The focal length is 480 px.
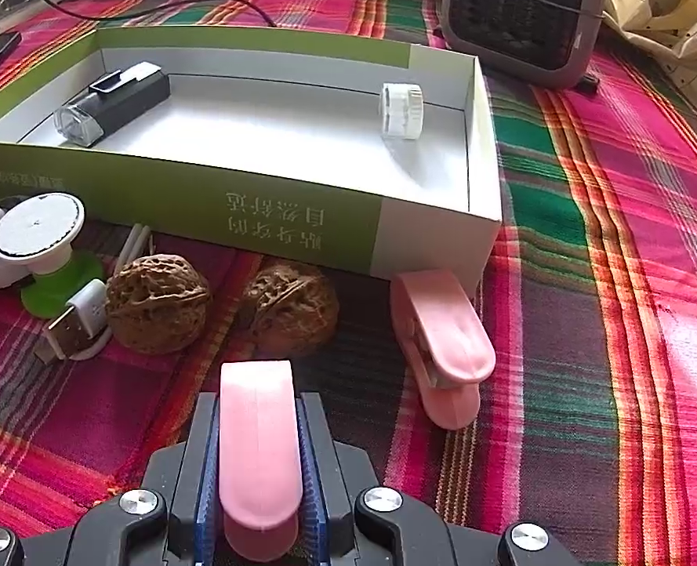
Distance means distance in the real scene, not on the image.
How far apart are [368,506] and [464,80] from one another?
236 millimetres

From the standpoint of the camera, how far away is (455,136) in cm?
24.2

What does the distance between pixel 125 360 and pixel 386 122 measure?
0.157 metres

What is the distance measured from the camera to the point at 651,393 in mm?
148

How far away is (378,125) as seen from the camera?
241 mm

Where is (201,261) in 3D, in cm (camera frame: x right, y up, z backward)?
(-5.3, 0.8, -16.8)

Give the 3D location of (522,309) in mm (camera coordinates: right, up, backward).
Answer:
(64, -9, -168)

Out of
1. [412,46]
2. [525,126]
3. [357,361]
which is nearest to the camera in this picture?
[357,361]

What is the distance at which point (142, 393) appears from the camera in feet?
0.427

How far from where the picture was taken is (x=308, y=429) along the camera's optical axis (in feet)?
0.336

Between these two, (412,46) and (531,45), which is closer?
(412,46)

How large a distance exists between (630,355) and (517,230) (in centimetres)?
7.0

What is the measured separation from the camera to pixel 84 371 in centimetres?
13.2

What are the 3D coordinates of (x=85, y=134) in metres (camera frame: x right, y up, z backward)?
(-0.128, 0.076, -0.206)

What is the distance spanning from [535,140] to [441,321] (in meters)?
0.178

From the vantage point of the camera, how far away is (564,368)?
15.3cm

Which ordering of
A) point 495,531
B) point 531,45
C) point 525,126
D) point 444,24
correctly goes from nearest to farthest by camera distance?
point 495,531, point 525,126, point 531,45, point 444,24

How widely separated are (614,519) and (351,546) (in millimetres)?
95

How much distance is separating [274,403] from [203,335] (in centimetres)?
5.0

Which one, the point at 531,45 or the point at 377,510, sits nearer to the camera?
the point at 377,510

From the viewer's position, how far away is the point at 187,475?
8.3 centimetres

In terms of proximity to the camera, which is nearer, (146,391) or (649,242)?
(146,391)

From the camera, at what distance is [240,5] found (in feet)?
1.312
